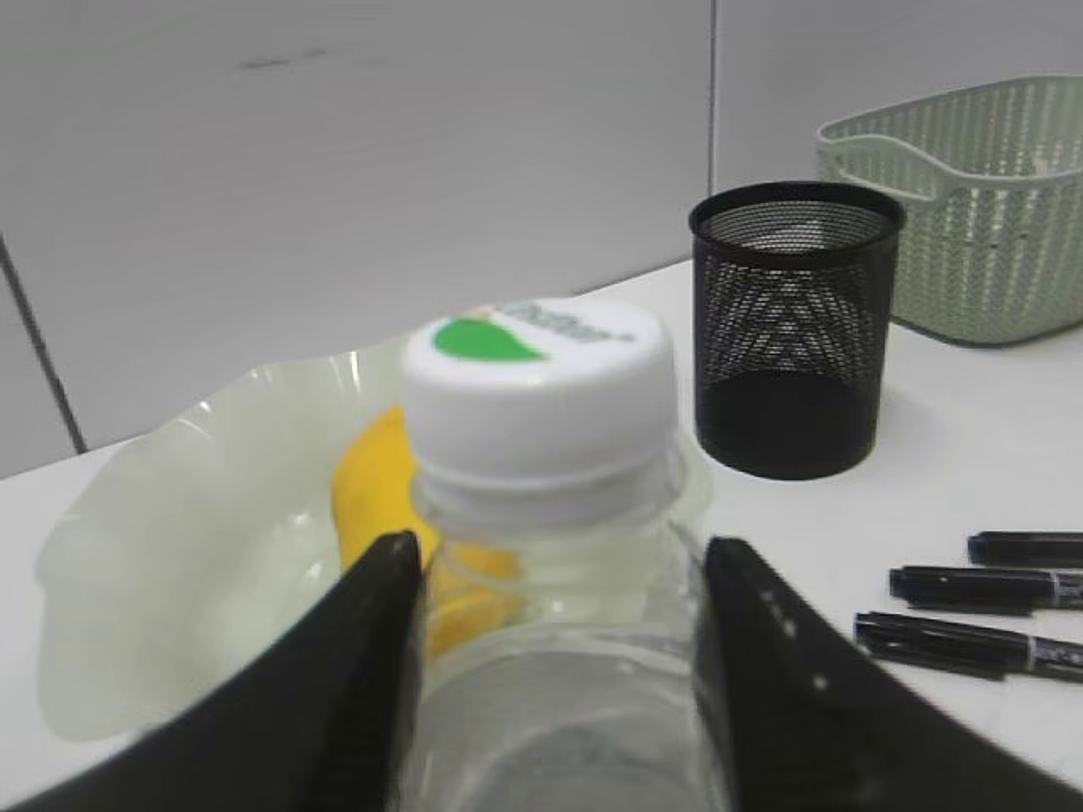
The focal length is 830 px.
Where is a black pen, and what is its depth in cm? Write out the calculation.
Position in the image: (919, 641)
Endpoints: (965, 672), (972, 626)
Size in the image = sqrt((972 - 965)^2 + (672 - 626)^2) = 47 px
Real size: about 1.4 cm
Depth = focal length * real size / size in the image = 830 * 1.4 / 47 = 24.7 cm
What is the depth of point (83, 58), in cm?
36.3
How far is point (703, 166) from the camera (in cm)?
54.5
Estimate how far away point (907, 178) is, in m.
0.406
